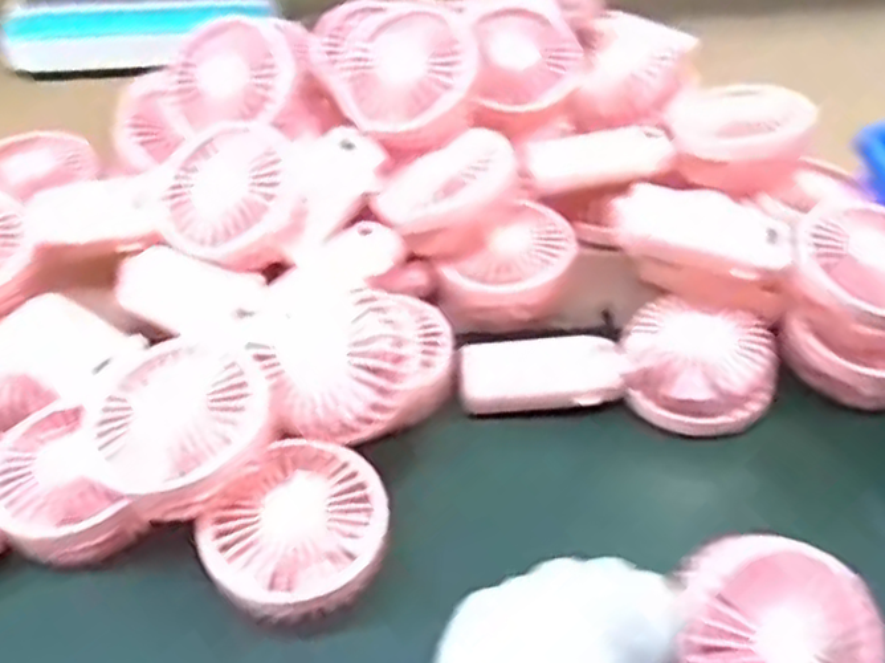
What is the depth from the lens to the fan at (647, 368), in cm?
54.7
